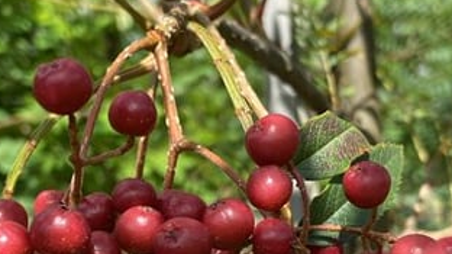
In this image, the depth of point [313, 147] is roughly 26.5 cm.
The distance of point [313, 147] from the berry stem at [28, 153] is about 6.8 cm.
The camera sees the berry stem at [28, 153] at a depth of 27.1 cm.
Along the camera's viewing axis, point [333, 167] is 26.3 cm out.
